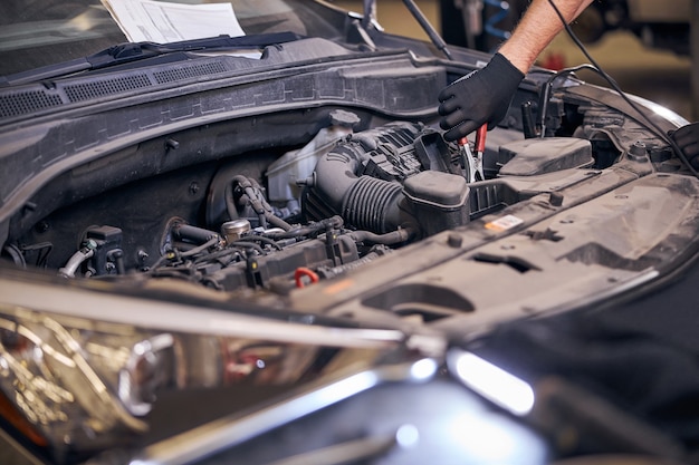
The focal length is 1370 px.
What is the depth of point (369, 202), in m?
2.363
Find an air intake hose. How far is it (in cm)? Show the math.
Position in the image: (355, 194)
Endpoints: (314, 173), (413, 224)
Apparent size = √((413 - 314)² + (224 - 173)²) = 111 px
Real size ≈ 19.5 cm
Depth = focal length · real size / apparent size = 1370 · 19.5 / 111 = 240.7 cm
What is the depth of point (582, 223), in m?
2.102
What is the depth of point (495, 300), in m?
1.883
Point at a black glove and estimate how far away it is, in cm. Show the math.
Position in the image: (478, 98)
Endpoints: (442, 128), (515, 67)
Apparent size = √((515 - 442)² + (128 - 67)²) = 95 px
Real size ≈ 17.4 cm
Depth = focal length · real size / apparent size = 1370 · 17.4 / 95 = 250.9 cm
